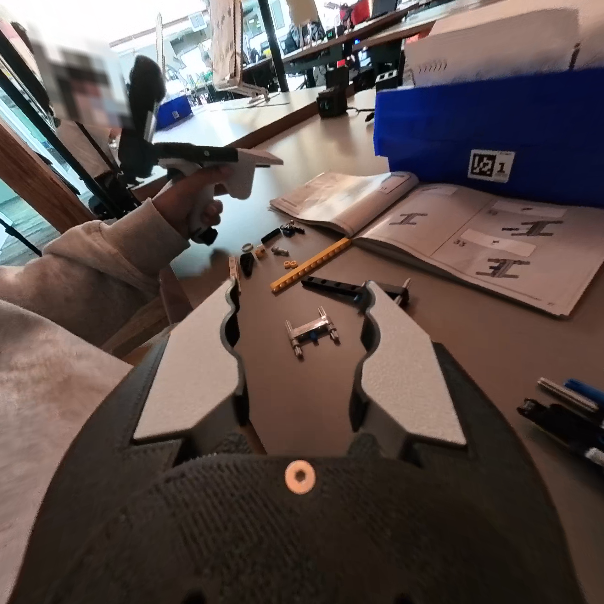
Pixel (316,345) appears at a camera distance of 20.7 centimetres.
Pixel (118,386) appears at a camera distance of 7.2 centimetres.
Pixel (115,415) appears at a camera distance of 6.5 centimetres.
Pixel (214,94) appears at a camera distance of 430.7 centimetres.
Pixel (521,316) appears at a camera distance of 17.6 centimetres.
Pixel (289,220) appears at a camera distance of 36.4 centimetres.
